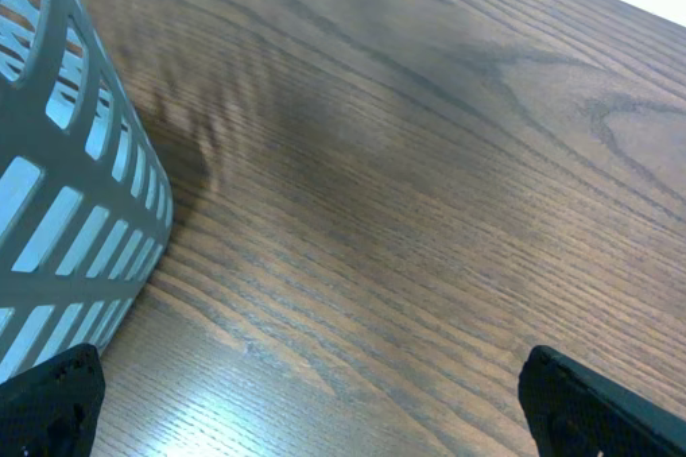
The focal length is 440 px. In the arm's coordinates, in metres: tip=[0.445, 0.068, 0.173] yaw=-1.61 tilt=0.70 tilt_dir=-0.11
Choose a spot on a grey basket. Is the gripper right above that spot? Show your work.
Grey basket: pixel (24, 198)
Where the gripper would land: (291, 341)
Offset right in the image ≈ -0.065 m
Offset up in the image ≈ 0.038 m
Image right, in the arm's axes = (cos(yaw), sin(yaw)) = (cos(-1.61), sin(-1.61)) = (-0.039, -0.999)
Image up, in the arm's axes = (-sin(yaw), cos(yaw)) = (0.999, -0.039)
Move = offset right × image right + offset up × image up = -0.065 × (-0.039, -0.999) + 0.038 × (0.999, -0.039) = (0.040, 0.063) m
New position = tip + move = (0.445, 0.068) + (0.040, 0.063) = (0.485, 0.131) m
Distance to move = √(0.040² + 0.063²) = 0.075 m
Lined up (within 0.02 m)? 0.075 ≥ 0.02, so no
